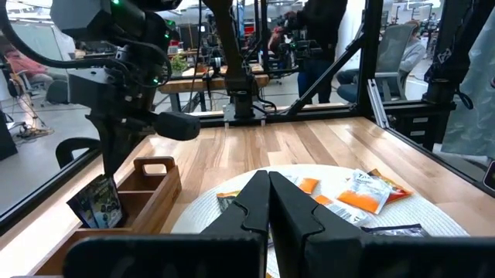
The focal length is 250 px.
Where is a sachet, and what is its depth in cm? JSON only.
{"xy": [97, 202], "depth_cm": 32.5}
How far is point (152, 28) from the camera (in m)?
0.315
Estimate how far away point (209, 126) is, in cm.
76.8
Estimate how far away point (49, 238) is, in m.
0.363
